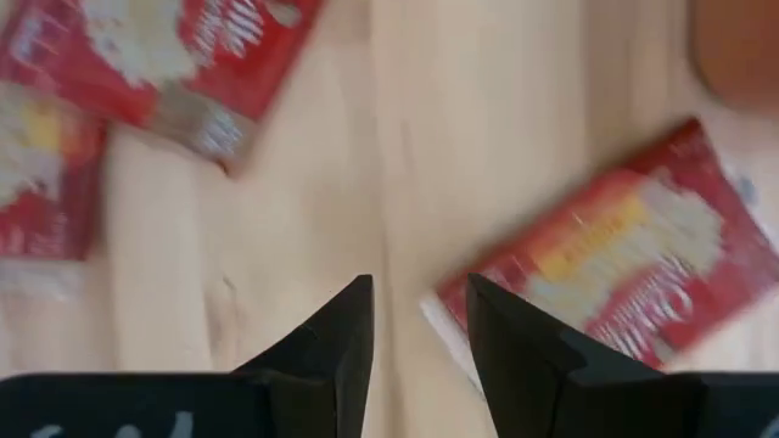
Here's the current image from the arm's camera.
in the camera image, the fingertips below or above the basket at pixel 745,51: below
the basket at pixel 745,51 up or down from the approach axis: up
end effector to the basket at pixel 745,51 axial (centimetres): 9.8
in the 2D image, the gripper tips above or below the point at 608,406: above
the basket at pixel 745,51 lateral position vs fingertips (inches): right 6.0
